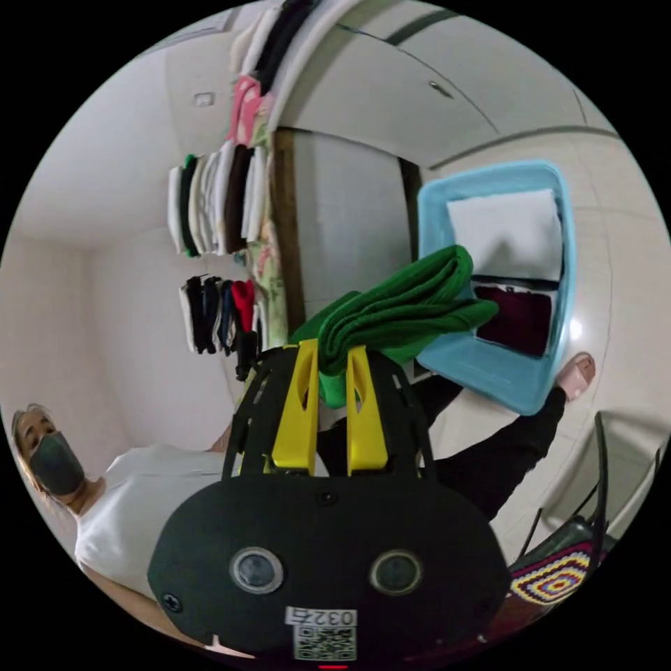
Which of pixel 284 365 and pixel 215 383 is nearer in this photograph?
pixel 284 365

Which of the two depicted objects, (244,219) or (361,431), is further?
(244,219)

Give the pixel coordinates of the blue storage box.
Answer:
(566, 231)

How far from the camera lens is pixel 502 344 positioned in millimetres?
482

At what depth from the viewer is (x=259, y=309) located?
0.494m

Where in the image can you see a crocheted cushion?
[552, 576]

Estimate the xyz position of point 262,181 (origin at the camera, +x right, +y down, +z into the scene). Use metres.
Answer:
(-0.183, -0.416, 0.397)

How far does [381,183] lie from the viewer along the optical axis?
0.525 metres

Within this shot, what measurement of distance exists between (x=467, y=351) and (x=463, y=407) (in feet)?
1.179

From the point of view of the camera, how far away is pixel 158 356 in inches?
59.72

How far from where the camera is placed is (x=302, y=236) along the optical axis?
47.0cm

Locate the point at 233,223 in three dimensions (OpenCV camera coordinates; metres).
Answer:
(-0.264, -0.315, 0.436)

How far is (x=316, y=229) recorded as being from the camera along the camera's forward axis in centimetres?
48.1

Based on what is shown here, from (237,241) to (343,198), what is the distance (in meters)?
0.327

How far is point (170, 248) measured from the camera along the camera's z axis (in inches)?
52.41

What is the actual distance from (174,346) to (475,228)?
228.7 cm

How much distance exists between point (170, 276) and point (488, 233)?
217.9 centimetres

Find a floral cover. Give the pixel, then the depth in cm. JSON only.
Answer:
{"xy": [265, 258], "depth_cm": 45.9}

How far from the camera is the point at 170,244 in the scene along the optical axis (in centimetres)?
131.6

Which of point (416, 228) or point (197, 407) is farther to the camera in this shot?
point (197, 407)

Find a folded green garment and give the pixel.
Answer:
[398, 311]
